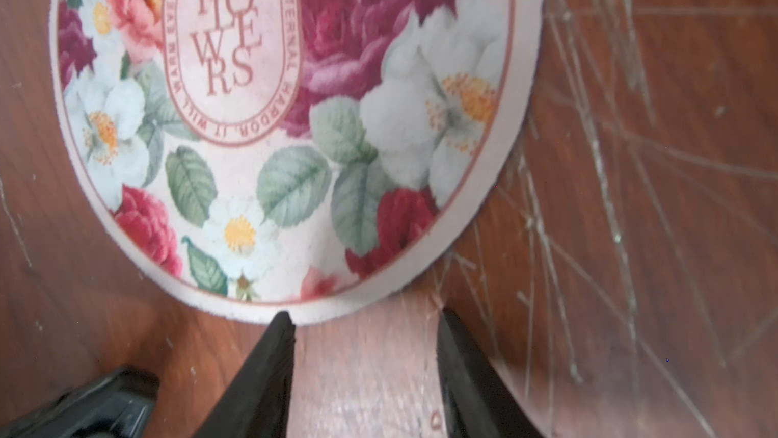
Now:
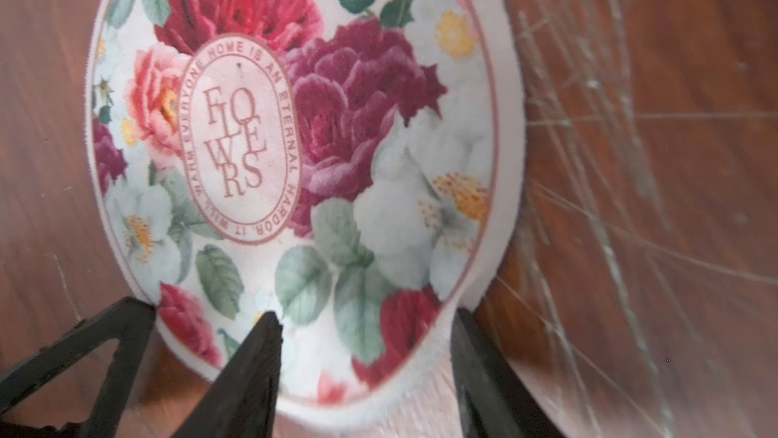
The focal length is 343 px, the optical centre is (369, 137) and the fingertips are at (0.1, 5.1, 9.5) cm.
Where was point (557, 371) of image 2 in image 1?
[533, 266]
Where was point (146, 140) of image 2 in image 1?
[122, 29]
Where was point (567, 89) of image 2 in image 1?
out of view
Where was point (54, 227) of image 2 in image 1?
out of view
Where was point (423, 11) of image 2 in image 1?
out of view
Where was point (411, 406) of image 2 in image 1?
[396, 308]
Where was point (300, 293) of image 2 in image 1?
[289, 194]
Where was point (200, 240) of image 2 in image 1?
[173, 141]
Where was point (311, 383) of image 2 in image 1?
[294, 284]
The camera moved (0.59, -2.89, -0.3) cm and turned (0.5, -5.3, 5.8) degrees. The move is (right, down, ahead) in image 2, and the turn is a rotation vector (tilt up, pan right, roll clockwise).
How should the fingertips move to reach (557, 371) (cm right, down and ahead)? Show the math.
Same point in image 1: (533, 266)
Lens distortion: small
With the camera's turn undone = (533, 266) rotated by (-0.5, 5.3, -5.8) degrees = (588, 256)
Shift in y = 256 - 371 = -115 px
Pixels from centre = 256 - 137 = 119 px
Depth = (focal length · move down - pixels from centre · move ahead) / shift = (343 · (-2.89) - 119 · (-0.3)) / (-115) = (-991.27 - (-35.7)) / (-115) = -955.57 / (-115) = 8.3 cm
Right of the camera ≈ 4.6 cm
Down from the camera ≈ 5.3 cm
From the fingertips = (right, down, depth) - fingertips = (4.6, 5.3, 8.3) - (0.1, 5.1, 9.5) = (4.5, 0.2, -1.2) cm
Would the fingertips close on that exact spot? maybe
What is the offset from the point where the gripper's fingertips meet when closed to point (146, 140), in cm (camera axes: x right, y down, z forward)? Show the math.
Same point in image 1: (122, 29)
Lens distortion: small, but non-square pixels can throw off triangulation
Depth by eye ≈ 14.1 cm
Right of the camera = (x - centre x) · depth / focal length = (146 - 369) · 14.1 / 343 = -9.2 cm
Down from the camera = (y - centre y) · depth / focal length = (140 - 137) · 14.1 / 343 = 0.1 cm
From the fingertips = (right, down, depth) - fingertips = (-9.2, 0.1, 14.1) - (0.1, 5.1, 9.5) = (-9.3, -5.0, 4.6) cm
Would the fingertips close on that exact spot? no
